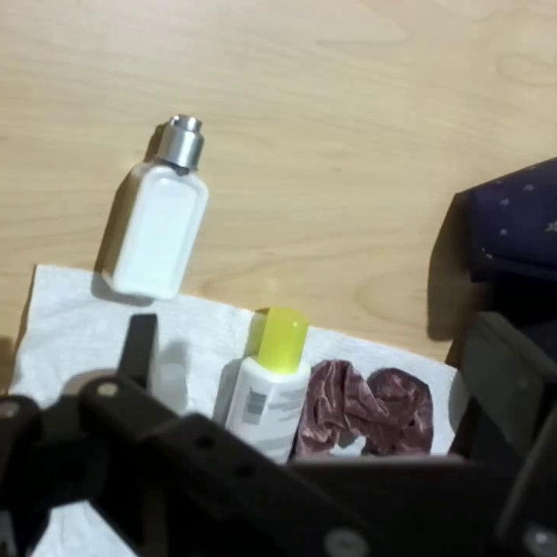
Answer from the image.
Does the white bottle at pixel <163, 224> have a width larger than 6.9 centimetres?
no

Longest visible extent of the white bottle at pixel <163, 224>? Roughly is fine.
8 centimetres

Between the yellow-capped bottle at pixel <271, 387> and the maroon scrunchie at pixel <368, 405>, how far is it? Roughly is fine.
6 centimetres

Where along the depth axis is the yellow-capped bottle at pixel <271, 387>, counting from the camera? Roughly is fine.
28 centimetres

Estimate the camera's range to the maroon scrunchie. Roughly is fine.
31 centimetres

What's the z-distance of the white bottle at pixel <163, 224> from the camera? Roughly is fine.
24 centimetres

